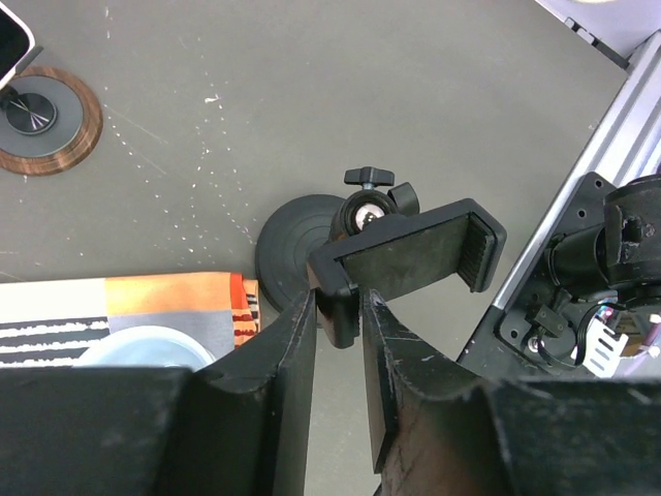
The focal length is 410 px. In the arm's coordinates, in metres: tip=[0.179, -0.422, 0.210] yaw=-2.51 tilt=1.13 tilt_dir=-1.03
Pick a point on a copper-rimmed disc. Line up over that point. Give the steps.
Copper-rimmed disc: at (67, 142)
Going straight down, the gripper lands at: (338, 300)
Offset right in the image ~ -0.191 m
Offset up in the image ~ 0.144 m
Image right, in the arm's axes = (cos(yaw), sin(yaw)) = (cos(-2.51), sin(-2.51)) = (-0.807, -0.590)
Image up, in the arm's axes = (-sin(yaw), cos(yaw)) = (0.590, -0.807)
Move = offset right * image right + offset up * image up = -0.191 * (-0.807, -0.590) + 0.144 * (0.590, -0.807) = (0.239, -0.004) m
New position = tip + move = (0.179, -0.422) + (0.239, -0.004) = (0.418, -0.426) m
Length of the move = sqrt(0.239**2 + (-0.004)**2) = 0.239 m
Lined up before the move (within 0.02 m)? 0.239 >= 0.02, so no
